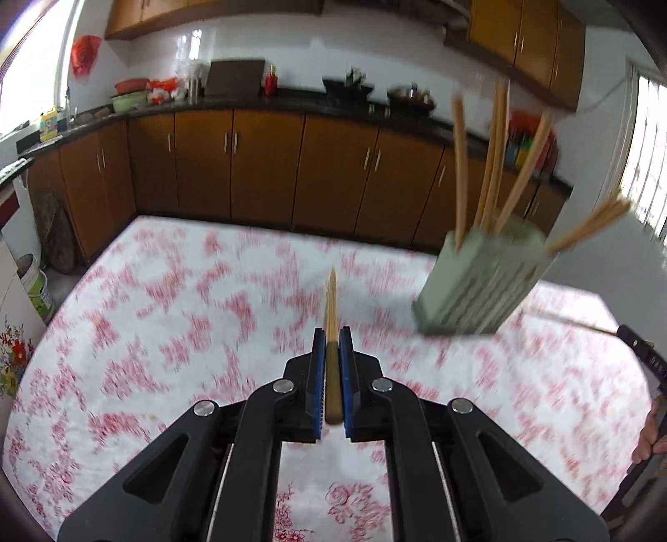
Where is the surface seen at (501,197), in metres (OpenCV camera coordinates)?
(1.064, -0.459, 1.320)

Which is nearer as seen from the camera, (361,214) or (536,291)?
(536,291)

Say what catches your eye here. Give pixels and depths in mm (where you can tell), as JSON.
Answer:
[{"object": "bucket", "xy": [36, 288]}, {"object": "pale green slotted utensil holder", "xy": [480, 284], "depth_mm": 232}, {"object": "wooden chopstick", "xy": [332, 304]}]

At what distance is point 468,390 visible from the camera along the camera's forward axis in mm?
224

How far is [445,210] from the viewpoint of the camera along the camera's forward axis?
141.2 centimetres

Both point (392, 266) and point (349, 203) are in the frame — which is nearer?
point (392, 266)

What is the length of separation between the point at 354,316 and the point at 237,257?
0.17 meters

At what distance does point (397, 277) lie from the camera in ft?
1.15

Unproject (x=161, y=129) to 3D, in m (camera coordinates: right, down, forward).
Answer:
(-0.974, -0.804, 1.057)

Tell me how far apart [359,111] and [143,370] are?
1396mm

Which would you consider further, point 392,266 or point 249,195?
point 249,195

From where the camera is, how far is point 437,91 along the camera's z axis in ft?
4.57

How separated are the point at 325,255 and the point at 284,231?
1.22m

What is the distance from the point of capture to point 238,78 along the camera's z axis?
4.251ft

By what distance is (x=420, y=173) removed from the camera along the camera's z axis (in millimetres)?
1275

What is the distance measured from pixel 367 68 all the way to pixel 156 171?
1515 millimetres

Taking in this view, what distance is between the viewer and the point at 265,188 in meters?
1.34

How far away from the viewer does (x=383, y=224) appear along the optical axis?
1490 millimetres
